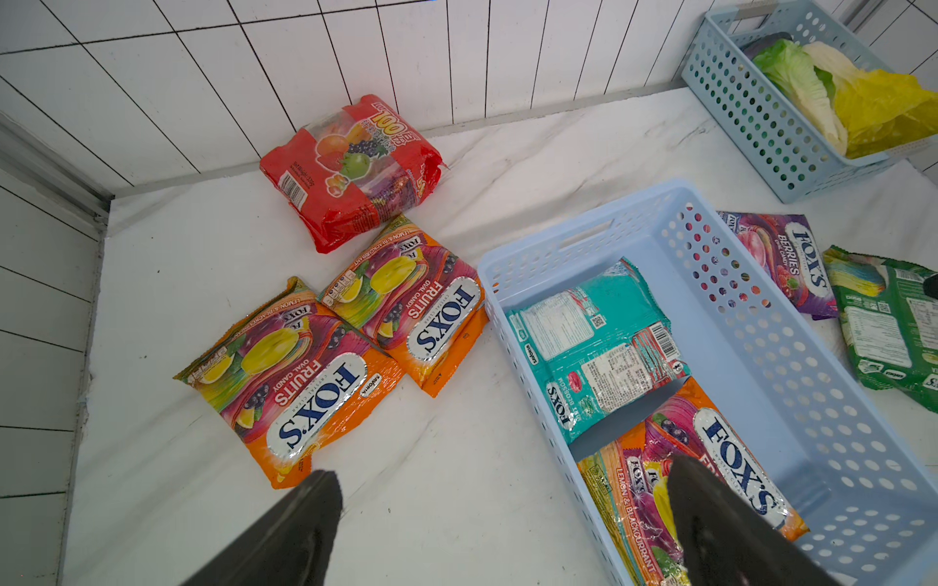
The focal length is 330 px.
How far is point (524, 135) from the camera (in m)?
0.474
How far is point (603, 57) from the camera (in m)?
0.484
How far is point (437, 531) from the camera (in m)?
0.286
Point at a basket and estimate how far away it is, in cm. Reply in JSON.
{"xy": [848, 474], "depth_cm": 29.1}
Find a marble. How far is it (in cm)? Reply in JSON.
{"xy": [460, 511], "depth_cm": 29.3}
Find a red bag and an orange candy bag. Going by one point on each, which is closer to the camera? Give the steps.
Red bag: at (356, 167), depth ≈ 35.6 cm
Orange candy bag: at (291, 377), depth ≈ 29.6 cm
Comparison: 29.6 < 35.6
Closer: orange candy bag
